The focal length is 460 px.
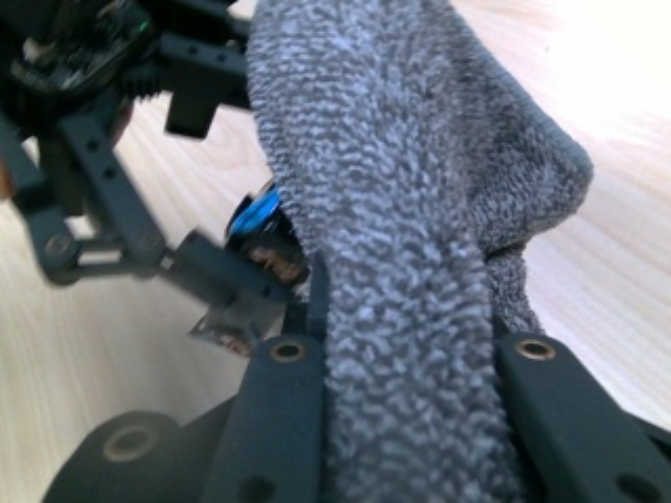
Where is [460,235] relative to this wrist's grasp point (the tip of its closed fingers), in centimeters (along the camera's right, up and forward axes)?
(1.0, 0.9, -3.6)

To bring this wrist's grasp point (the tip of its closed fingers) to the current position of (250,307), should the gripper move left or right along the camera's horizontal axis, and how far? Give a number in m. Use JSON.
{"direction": "left", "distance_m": 0.037}

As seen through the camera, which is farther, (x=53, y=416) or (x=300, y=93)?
(x=53, y=416)

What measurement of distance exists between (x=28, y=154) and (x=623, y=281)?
245mm

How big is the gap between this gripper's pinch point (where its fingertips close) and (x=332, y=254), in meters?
0.04

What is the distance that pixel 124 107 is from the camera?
16.1cm

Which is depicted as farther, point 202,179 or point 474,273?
point 202,179

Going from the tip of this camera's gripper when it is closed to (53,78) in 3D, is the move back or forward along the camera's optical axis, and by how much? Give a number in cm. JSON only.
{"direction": "forward", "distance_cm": 1.9}

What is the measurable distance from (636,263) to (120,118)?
0.24m

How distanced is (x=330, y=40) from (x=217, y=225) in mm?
246

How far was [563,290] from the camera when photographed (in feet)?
0.73

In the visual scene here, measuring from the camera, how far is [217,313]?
0.471 ft

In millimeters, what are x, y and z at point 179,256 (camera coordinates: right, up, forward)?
(-45, -2, 133)

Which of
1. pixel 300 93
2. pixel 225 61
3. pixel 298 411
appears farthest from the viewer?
pixel 225 61

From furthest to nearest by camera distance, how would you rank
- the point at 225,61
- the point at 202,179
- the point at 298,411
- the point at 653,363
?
the point at 202,179 → the point at 653,363 → the point at 225,61 → the point at 298,411

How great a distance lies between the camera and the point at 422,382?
0.07 m

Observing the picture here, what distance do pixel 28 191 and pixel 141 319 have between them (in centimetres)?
18.7

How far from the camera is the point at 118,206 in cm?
12.9

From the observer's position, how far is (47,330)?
31.2 cm

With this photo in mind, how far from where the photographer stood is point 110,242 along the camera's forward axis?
0.13 meters

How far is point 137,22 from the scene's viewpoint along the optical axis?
0.481 feet

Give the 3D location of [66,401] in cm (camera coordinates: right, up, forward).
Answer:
(-16.2, -9.0, 27.5)

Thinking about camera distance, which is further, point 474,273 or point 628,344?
point 628,344

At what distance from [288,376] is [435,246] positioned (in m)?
0.03

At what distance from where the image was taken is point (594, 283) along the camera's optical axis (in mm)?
220

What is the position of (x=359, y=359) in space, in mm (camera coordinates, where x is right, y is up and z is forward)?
(4, -16, 68)

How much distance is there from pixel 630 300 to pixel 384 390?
0.20m
